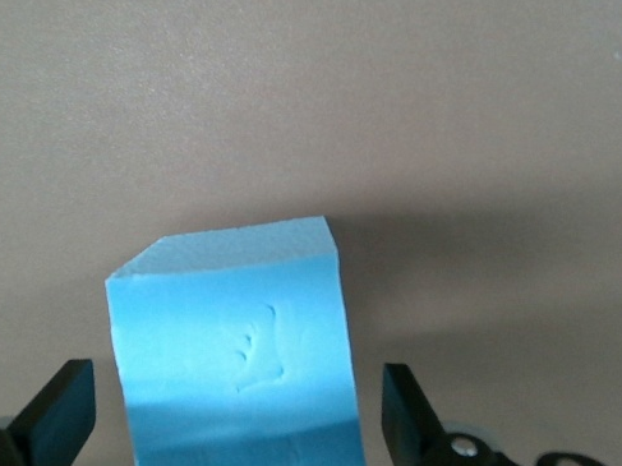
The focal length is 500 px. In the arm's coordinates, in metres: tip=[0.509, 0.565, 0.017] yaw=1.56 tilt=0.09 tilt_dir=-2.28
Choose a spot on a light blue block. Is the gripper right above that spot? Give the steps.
Light blue block: at (235, 377)
Going straight down, the gripper lands at: (242, 373)
Gap right in the picture ≈ 0.005 m
Gap up in the picture ≈ 0.020 m
Picture right, in the arm's axes = (cos(yaw), sin(yaw)) = (cos(1.56), sin(1.56)) = (0.011, 1.000)
Picture up, in the arm's axes = (-sin(yaw), cos(yaw)) = (-1.000, 0.011)
Move = gap right · picture right + gap up · picture up = 0.005 · (0.011, 1.000) + 0.020 · (-1.000, 0.011) = (-0.020, 0.005) m
New position = tip + move = (0.509, 0.565) + (-0.020, 0.005) = (0.489, 0.570) m
Distance to move = √((-0.020)² + 0.005²) = 0.021 m
Lined up (within 0.02 m)? 0.021 ≥ 0.02, so no
